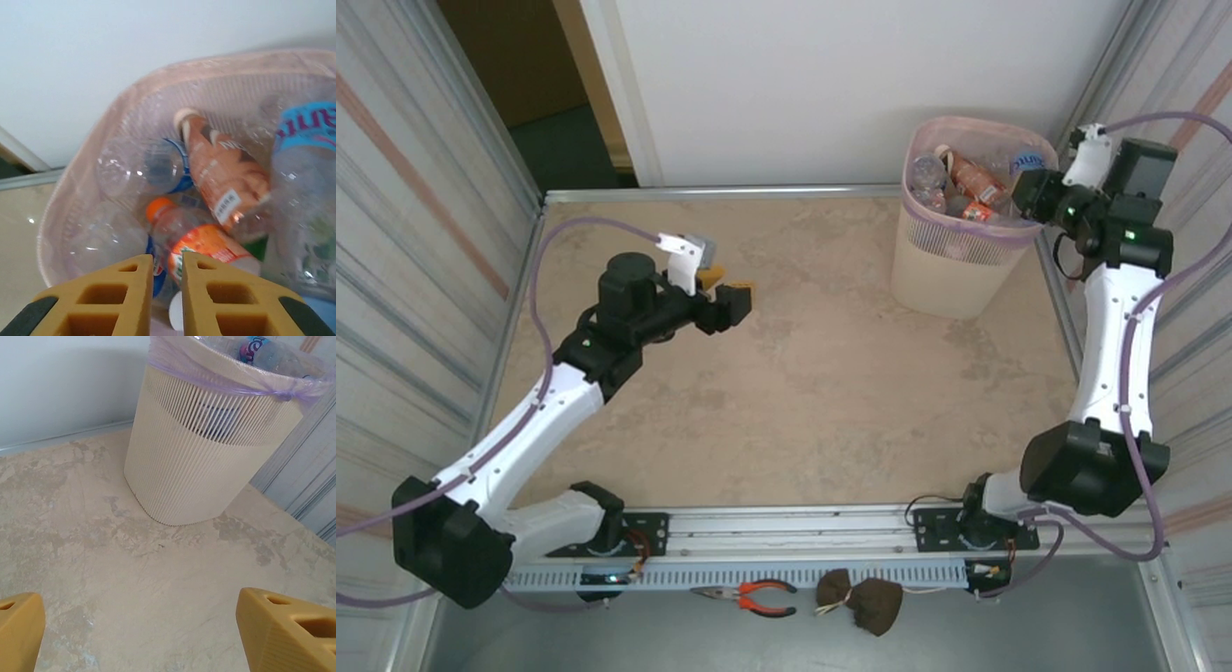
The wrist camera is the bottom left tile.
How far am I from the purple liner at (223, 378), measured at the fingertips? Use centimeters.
29.9 centimeters

